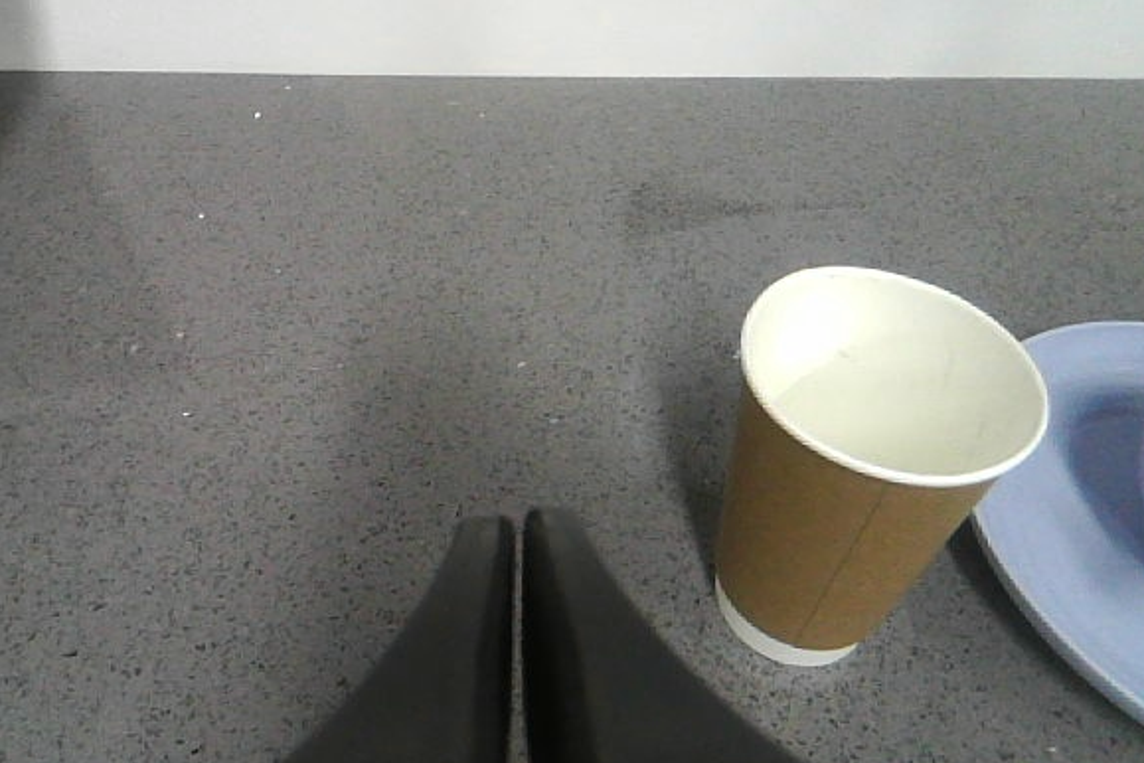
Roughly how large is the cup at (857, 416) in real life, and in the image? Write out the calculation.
Real size ≈ 12.9 cm
Edge pixels: (717, 576), (961, 298)
Size in the image = √((961 - 717)² + (576 - 298)²) = 370 px
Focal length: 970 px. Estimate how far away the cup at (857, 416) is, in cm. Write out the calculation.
Depth = focal length × real size / size in the image = 970 × 12.9 / 370 = 33.8 cm
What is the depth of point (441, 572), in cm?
9.7
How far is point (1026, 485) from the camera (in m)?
0.411
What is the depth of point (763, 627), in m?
0.351
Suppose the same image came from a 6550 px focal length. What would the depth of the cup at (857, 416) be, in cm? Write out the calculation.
Depth = focal length × real size / size in the image = 6550 × 12.9 / 370 = 228.4 cm
